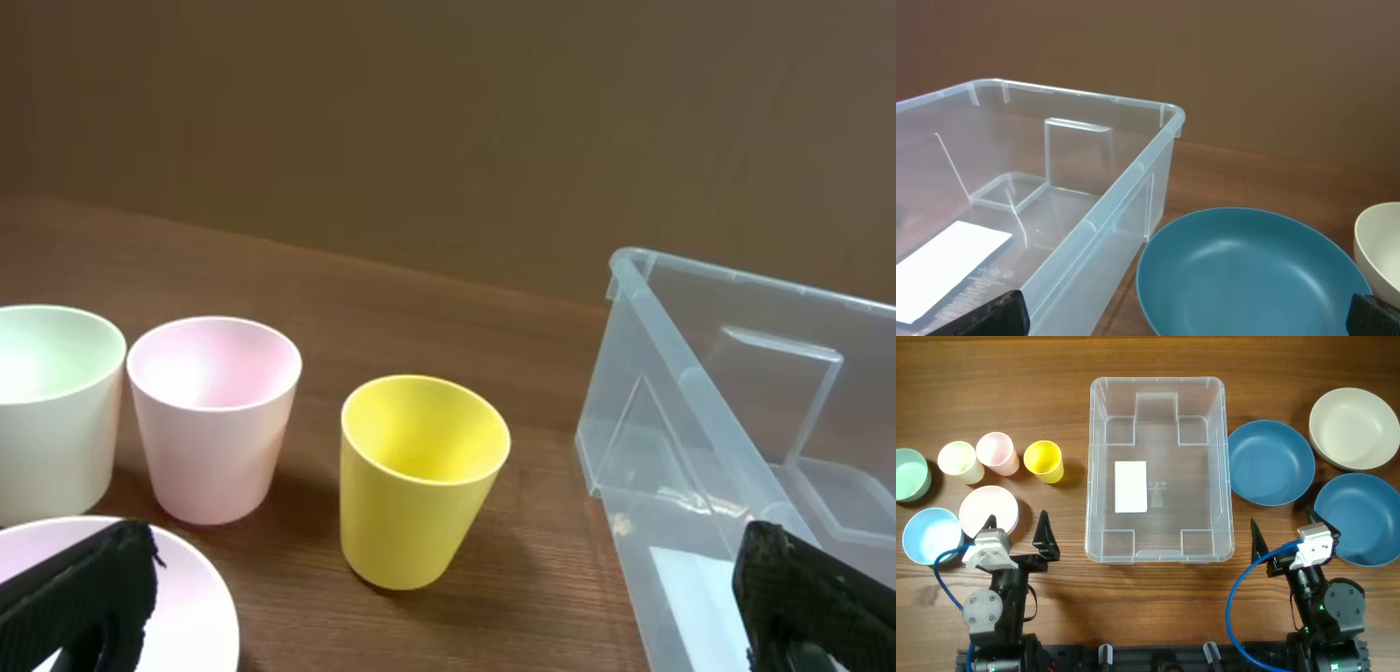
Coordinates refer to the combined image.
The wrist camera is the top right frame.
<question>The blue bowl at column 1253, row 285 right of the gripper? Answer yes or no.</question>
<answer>yes</answer>
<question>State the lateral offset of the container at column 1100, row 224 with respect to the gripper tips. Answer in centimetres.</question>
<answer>That's 5.7 cm left.</answer>
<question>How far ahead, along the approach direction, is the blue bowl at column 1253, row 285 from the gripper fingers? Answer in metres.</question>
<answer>Estimated 0.194 m.</answer>
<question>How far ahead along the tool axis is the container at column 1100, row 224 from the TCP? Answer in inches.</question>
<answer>About 3.8 in, forward only.</answer>
